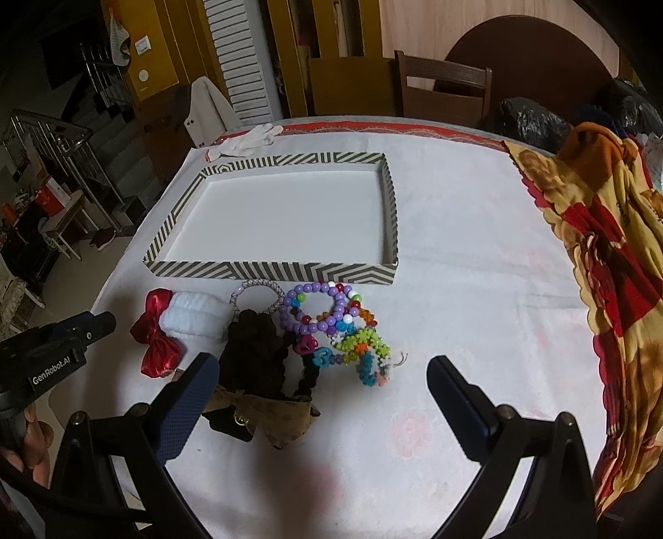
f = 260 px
the tan bow at (x=269, y=419) vs the red bow at (x=157, y=338) closest: the tan bow
the dark brown scrunchie at (x=257, y=353) depth value: 19.9 cm
the spot at (x=431, y=235) range from camera: 30.2 cm
the white scrunchie at (x=193, y=313) z distance from camera: 23.7 cm
the striped shallow tray at (x=269, y=270) depth (from camera): 26.8 cm
distance the dark brown scrunchie at (x=257, y=353) to the striped shallow tray at (x=269, y=270): 9.9 cm
farther one between the spot at (x=308, y=440) and the spot at (x=479, y=96): the spot at (x=479, y=96)
the spot at (x=241, y=304) distance from lens: 27.8 cm
